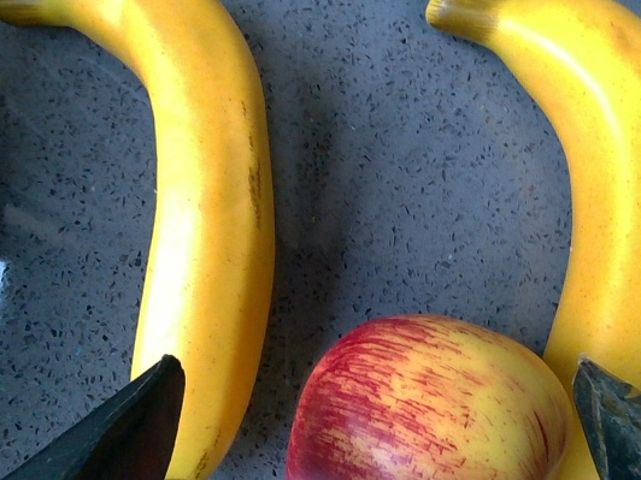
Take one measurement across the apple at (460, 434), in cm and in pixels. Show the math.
Actual span ≈ 6.4 cm
Edges: (290, 434), (568, 434)
Apparent span = 568 - 290 = 278 px
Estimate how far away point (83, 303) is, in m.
0.16
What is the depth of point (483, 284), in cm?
17.2
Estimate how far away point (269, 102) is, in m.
0.18
